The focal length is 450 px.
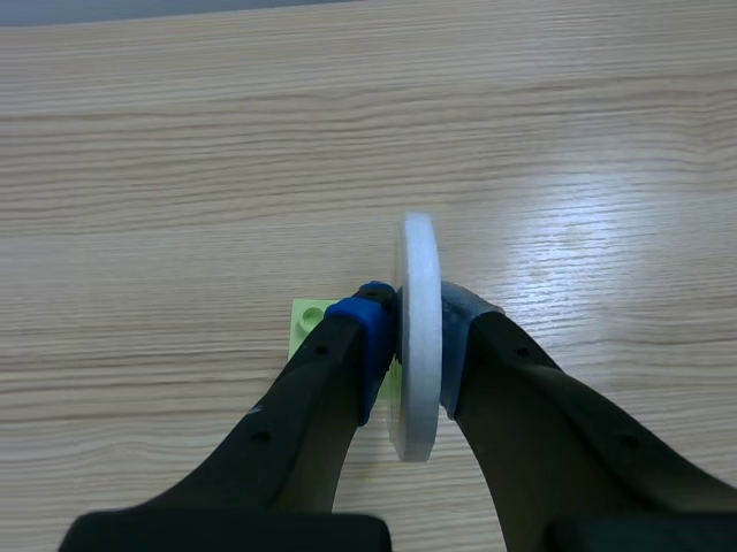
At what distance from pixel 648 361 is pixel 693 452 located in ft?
0.119

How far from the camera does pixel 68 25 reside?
0.946 feet

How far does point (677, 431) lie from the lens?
0.172 metres

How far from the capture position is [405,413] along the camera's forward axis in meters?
0.123

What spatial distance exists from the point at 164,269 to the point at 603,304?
7.91 inches

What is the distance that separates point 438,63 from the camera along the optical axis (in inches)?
10.06

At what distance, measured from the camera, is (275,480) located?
0.073 m

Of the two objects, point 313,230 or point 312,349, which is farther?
point 313,230

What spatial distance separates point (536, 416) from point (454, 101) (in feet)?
0.639

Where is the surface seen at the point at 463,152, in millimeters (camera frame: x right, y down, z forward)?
(47, -68, 230)

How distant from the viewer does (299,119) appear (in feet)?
0.806

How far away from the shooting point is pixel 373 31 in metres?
0.269

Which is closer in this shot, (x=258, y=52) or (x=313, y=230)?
(x=313, y=230)

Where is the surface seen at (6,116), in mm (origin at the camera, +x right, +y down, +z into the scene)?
(-213, -98, 261)

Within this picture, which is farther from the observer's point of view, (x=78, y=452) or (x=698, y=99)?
(x=698, y=99)

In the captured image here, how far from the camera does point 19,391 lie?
19.5cm

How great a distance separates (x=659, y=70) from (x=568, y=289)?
0.480 ft

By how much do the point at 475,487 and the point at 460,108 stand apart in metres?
0.186

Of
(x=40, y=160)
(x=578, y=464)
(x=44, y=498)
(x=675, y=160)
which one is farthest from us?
(x=40, y=160)

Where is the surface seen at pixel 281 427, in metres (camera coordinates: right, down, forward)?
(-0.017, 0.027, 0.086)

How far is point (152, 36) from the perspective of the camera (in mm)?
280

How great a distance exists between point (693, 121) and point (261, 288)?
0.766 ft

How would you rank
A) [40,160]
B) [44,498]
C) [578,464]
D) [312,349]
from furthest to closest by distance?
[40,160]
[44,498]
[312,349]
[578,464]
